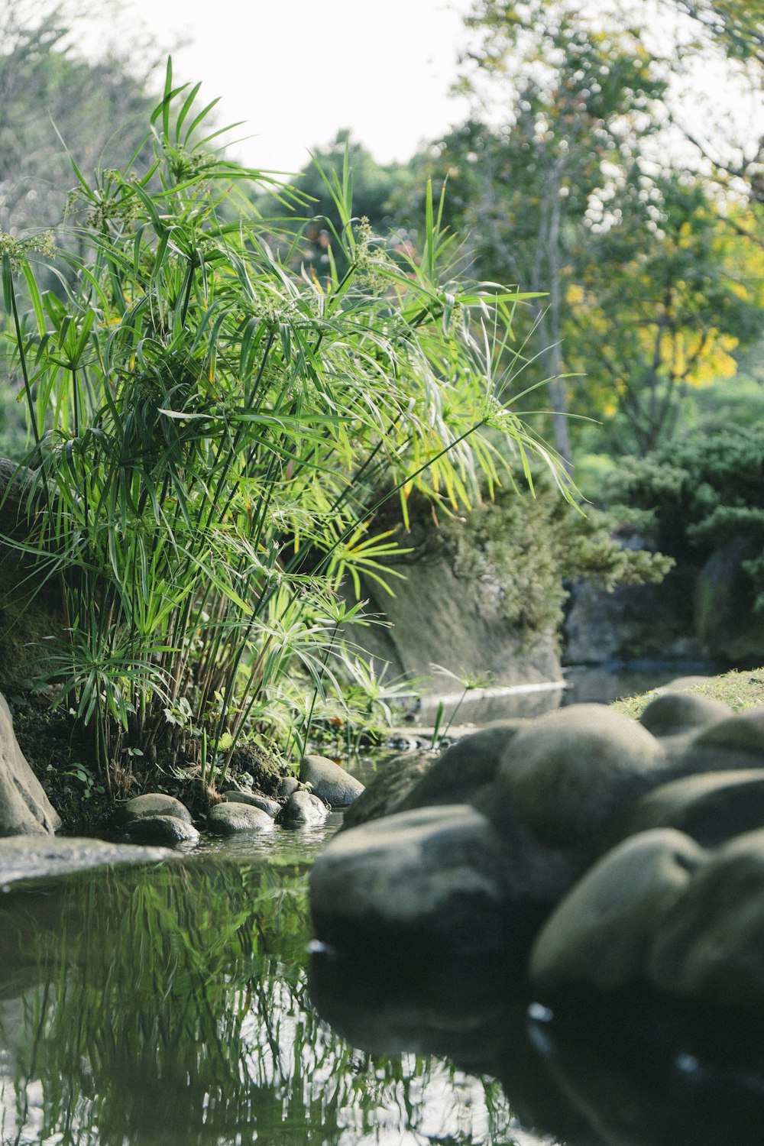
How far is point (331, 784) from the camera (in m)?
4.207
